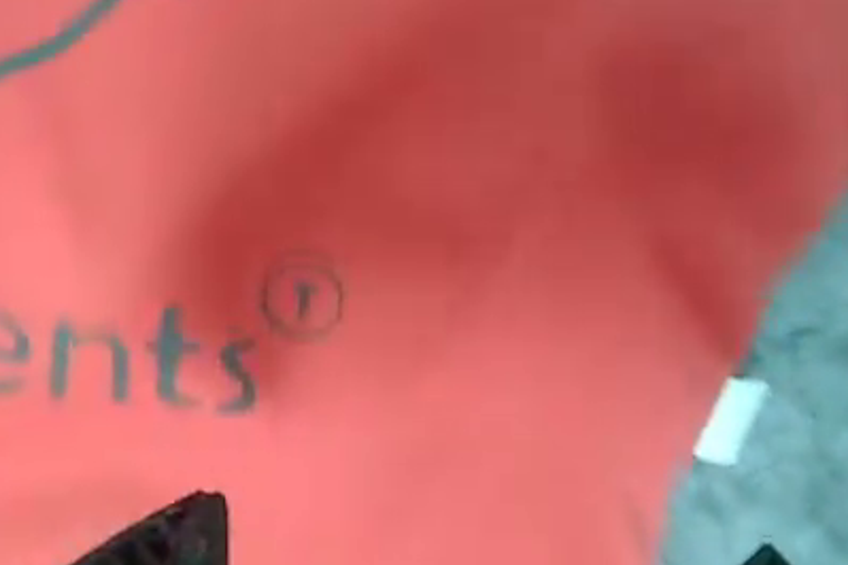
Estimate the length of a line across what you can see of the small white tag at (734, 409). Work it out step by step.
True size ≈ 1.6 cm
Endpoints: (710, 464), (749, 379)
Apparent size = √((749 - 710)² + (464 - 379)²) = 94 px
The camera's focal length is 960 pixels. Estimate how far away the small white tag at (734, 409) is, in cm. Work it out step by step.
Depth = focal length · true size / apparent size = 960 · 1.6 / 94 = 16.3 cm
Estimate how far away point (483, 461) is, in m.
0.17
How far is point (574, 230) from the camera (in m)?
0.15
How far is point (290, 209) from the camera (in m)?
0.16
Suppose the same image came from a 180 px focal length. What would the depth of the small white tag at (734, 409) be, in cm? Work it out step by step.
Depth = focal length · true size / apparent size = 180 · 1.6 / 94 = 3.1 cm
